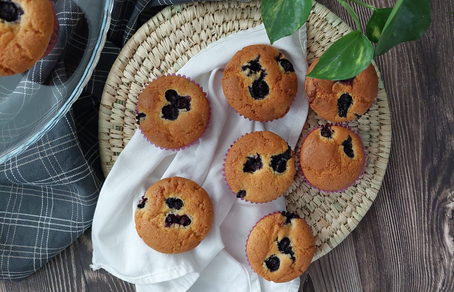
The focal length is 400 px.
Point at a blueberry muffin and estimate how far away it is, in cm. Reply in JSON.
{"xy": [174, 215], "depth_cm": 37.6}
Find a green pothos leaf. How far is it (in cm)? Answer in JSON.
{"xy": [344, 58], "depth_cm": 29.6}
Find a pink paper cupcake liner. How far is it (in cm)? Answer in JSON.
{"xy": [199, 136], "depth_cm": 38.6}
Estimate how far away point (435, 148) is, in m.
0.452
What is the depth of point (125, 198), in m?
0.386
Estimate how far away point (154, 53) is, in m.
0.390
